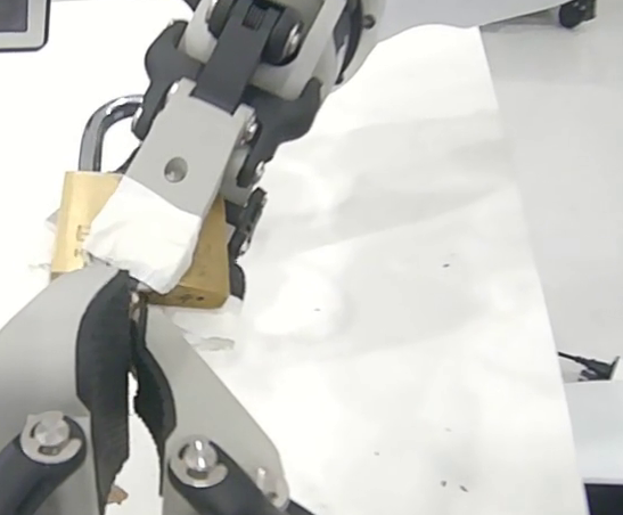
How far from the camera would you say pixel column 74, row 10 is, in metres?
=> approx. 0.619 metres
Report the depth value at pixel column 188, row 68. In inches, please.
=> approx. 5.7 inches
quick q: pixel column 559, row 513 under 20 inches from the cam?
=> yes
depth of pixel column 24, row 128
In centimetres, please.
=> approx. 47.6 centimetres
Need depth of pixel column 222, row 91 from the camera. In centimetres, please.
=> approx. 13.4 centimetres
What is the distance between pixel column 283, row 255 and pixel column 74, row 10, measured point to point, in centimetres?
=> approx. 44.4 centimetres
